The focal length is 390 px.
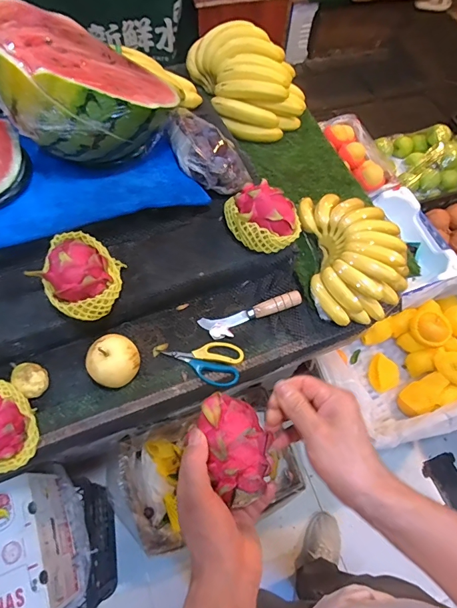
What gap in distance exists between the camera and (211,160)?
24.48 inches

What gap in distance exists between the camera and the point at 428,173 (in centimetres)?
160.7

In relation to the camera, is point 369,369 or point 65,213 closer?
point 65,213

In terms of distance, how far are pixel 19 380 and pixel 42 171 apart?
1.077ft

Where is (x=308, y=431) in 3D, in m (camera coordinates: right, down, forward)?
(0.071, 0.112, 0.344)

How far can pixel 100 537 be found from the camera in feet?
3.943

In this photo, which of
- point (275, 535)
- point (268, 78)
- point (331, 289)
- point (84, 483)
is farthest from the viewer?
point (275, 535)

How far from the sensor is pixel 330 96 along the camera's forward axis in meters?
2.145

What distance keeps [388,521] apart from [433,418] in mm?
797

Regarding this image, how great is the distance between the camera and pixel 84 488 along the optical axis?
1121mm

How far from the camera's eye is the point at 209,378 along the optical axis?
64.1 centimetres

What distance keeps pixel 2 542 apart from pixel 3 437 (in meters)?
0.541

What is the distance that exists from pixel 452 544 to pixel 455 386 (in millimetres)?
901

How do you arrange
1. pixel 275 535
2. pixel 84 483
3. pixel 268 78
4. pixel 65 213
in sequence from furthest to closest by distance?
pixel 275 535, pixel 84 483, pixel 268 78, pixel 65 213

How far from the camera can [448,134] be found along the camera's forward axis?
1.575m

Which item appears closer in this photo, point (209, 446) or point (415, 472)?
point (209, 446)

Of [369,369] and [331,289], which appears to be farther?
[369,369]

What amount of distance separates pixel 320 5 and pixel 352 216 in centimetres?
210.1

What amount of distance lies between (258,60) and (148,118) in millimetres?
460

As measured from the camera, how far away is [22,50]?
1.497 feet

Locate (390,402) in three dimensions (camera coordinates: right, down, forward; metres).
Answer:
(0.469, 0.287, 1.136)

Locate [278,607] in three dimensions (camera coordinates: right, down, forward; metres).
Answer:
(0.076, 0.458, 0.589)

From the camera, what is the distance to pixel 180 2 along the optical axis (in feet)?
5.530
